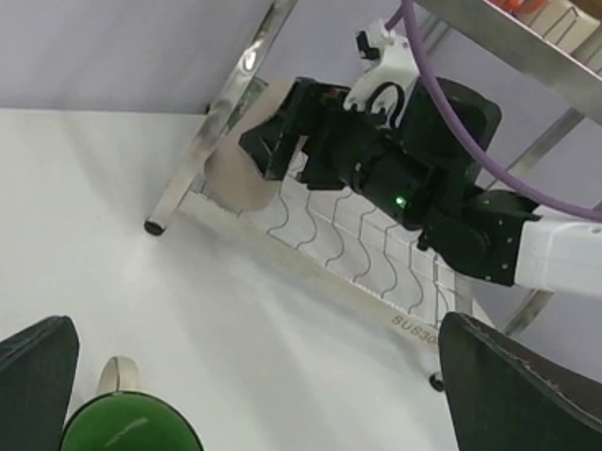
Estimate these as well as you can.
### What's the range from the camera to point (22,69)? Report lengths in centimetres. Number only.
67.3

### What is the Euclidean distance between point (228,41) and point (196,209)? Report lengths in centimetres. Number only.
26.5

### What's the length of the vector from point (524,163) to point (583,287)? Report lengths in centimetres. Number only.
40.4

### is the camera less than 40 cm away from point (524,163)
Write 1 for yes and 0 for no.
0

